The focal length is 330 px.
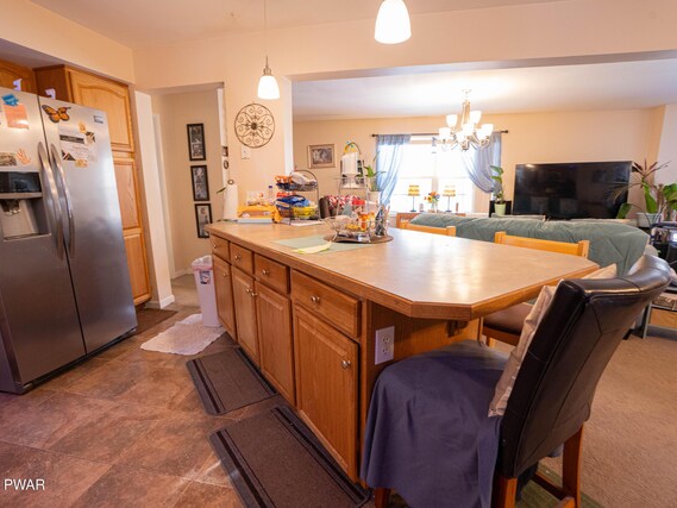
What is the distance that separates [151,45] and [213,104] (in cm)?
111

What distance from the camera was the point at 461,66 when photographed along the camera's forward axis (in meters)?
2.39

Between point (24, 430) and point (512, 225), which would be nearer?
point (24, 430)

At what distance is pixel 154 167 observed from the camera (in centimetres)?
313

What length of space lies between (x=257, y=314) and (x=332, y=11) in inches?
82.8

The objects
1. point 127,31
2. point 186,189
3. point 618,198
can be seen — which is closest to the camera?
point 127,31

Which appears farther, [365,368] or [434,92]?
[434,92]

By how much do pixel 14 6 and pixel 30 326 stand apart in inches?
76.8

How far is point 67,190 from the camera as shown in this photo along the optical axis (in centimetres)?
204

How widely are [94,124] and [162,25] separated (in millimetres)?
902

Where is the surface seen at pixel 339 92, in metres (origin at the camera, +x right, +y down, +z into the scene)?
(0.01, -2.08, 4.25)

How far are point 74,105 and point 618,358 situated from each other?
12.9 ft

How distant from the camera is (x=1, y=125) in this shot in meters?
1.72

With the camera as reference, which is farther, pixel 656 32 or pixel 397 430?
pixel 656 32

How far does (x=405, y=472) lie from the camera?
0.94 metres

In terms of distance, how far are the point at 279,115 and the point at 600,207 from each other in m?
5.70

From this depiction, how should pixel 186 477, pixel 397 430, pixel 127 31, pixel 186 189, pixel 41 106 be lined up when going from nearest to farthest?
pixel 397 430 → pixel 186 477 → pixel 41 106 → pixel 127 31 → pixel 186 189

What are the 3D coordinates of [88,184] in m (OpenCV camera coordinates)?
(-1.68, -0.46, 2.21)

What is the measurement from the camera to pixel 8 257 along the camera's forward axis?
1.76 m

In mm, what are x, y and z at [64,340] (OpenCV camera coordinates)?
(-1711, 543, 2057)

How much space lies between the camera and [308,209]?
2339 millimetres

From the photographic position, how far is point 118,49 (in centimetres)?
274

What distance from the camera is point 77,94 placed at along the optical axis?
2.48 m
